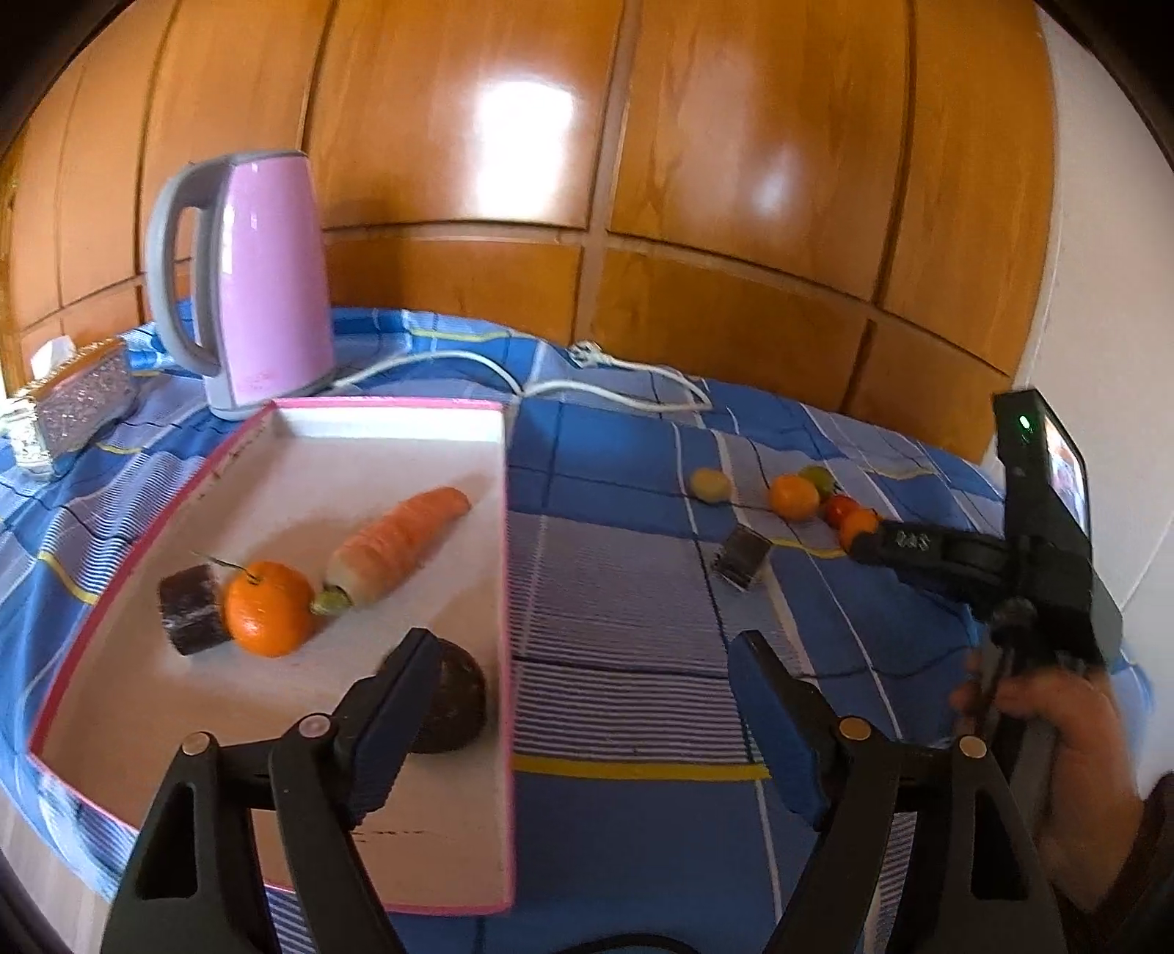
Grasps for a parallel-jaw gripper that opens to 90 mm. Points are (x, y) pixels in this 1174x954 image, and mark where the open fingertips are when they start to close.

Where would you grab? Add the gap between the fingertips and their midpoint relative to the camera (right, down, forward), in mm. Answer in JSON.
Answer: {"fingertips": [[701, 550], [773, 589]], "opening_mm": 47, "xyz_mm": [86, 33, 239]}

